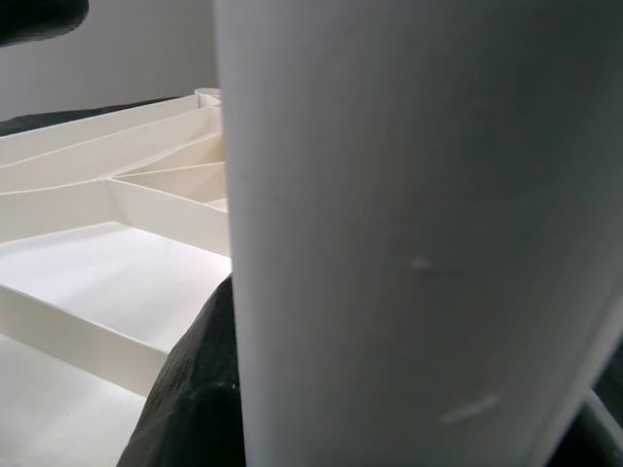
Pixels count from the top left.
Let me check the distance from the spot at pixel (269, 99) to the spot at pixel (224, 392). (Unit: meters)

The segment joining the spot at pixel (269, 99) and the spot at pixel (224, 392) has a length of 0.044 meters.

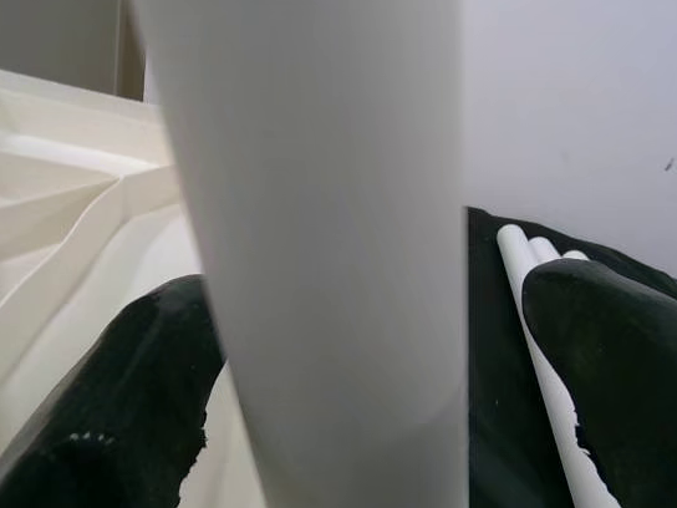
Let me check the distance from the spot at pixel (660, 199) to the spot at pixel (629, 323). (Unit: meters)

The segment joining the spot at pixel (660, 199) and the spot at pixel (629, 323) has a length of 0.538 meters.

